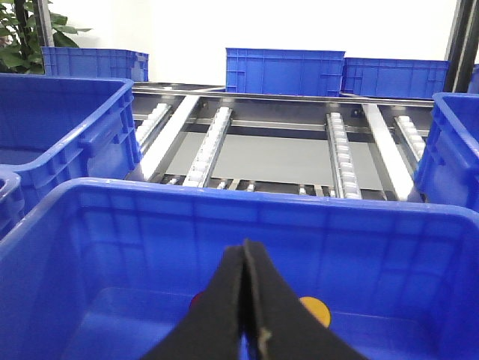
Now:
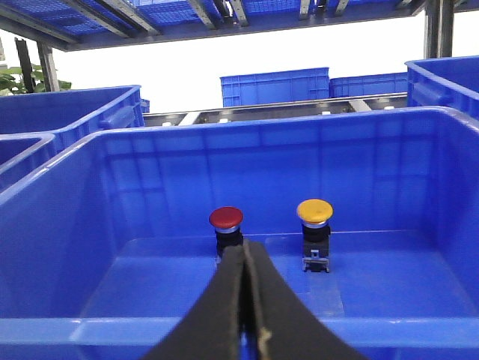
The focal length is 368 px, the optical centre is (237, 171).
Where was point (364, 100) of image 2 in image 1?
[379, 106]
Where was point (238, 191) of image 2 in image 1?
hidden
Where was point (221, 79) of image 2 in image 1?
[227, 50]
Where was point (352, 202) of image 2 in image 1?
[352, 288]
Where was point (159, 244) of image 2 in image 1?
[134, 298]
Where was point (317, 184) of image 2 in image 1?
[316, 266]
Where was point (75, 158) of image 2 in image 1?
[39, 228]
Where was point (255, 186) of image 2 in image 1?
hidden
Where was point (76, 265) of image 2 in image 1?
[35, 349]
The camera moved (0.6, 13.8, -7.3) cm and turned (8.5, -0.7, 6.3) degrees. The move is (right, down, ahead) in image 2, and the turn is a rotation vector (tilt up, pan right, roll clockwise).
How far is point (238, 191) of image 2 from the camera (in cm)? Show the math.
Match in image 1: hidden, so can't triangulate
Depth by eye ≈ 47.6 cm
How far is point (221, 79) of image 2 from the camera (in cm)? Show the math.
Match in image 1: (227, 50)
Lens distortion: small
Without the rotation = (227, 50) rotated by (-8.5, 0.7, -6.3) degrees = (222, 110)
Disparity in y = 110 - 79 = 31 px
Pixels from centre = 110 - 171 = -61 px
Depth = (focal length * move down - pixels from centre * move ahead) / disparity = (368 * 13.8 - (-61) * (-7.3)) / 31 = (5078.4 - 445.3) / 31 = 4633.1 / 31 = 149.5 cm
